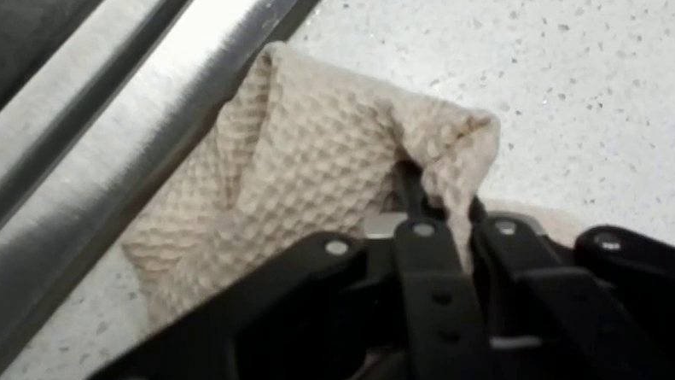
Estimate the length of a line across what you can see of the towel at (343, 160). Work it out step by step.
Real size ≈ 10.1 cm
Edge pixels: (152, 199), (498, 129)
Apparent size = sqrt((498 - 152)^2 + (199 - 129)^2) = 353 px
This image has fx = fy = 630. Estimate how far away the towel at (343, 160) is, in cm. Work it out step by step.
Depth = focal length * real size / apparent size = 630 * 10.1 / 353 = 18.0 cm
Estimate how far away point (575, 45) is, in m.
0.224
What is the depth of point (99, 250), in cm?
18.8
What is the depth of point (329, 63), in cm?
18.7
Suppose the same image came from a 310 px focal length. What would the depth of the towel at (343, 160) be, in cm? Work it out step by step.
Depth = focal length * real size / apparent size = 310 * 10.1 / 353 = 8.9 cm
